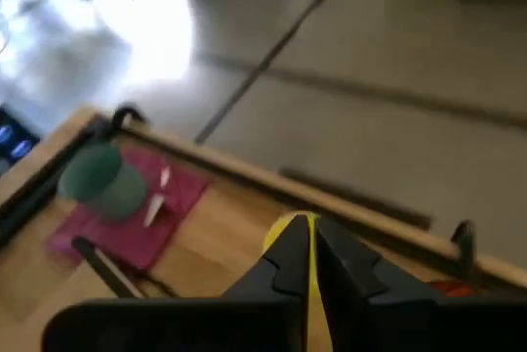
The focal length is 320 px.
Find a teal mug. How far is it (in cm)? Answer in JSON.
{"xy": [101, 182], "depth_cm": 51.5}
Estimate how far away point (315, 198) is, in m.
0.485
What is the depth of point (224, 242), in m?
0.486
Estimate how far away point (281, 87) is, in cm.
198.4
